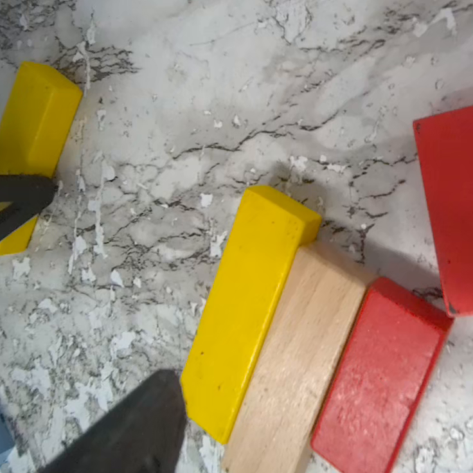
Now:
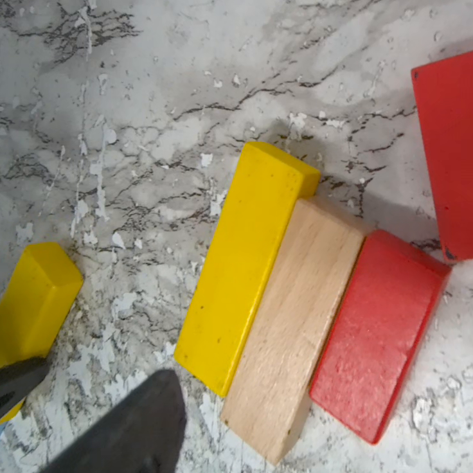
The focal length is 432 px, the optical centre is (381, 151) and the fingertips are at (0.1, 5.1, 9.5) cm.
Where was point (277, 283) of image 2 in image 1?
[278, 331]
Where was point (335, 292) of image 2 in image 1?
[337, 343]
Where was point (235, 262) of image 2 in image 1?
[236, 308]
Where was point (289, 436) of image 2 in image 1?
out of view
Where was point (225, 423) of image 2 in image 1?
[226, 470]
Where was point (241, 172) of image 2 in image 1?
[242, 217]
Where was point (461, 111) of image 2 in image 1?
[464, 165]
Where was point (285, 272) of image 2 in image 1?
[286, 320]
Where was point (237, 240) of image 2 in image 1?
[238, 286]
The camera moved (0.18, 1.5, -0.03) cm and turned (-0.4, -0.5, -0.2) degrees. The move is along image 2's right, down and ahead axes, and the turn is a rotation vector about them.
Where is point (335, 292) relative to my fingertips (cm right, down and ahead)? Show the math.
Same point in image 1: (337, 343)
Lens distortion: small, but non-square pixels can throw off triangulation
Depth: about 15.5 cm
Right of the camera: about -1.6 cm
Down from the camera: about 4.7 cm
From the fingertips = (right, down, depth) - fingertips = (-1.6, 4.7, 15.5) - (0.1, 5.1, 9.5) = (-1.7, -0.4, 6.0) cm
Would closing now pinch that exact spot? no
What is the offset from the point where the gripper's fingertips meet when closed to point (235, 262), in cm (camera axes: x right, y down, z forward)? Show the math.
Same point in image 1: (236, 308)
Lens distortion: small, but non-square pixels can throw off triangulation
Depth: about 16.9 cm
Right of the camera: about -5.7 cm
Down from the camera: about 4.0 cm
From the fingertips = (right, down, depth) - fingertips = (-5.7, 4.0, 16.9) - (0.1, 5.1, 9.5) = (-5.8, -1.1, 7.4) cm
Would closing now pinch that exact spot? no
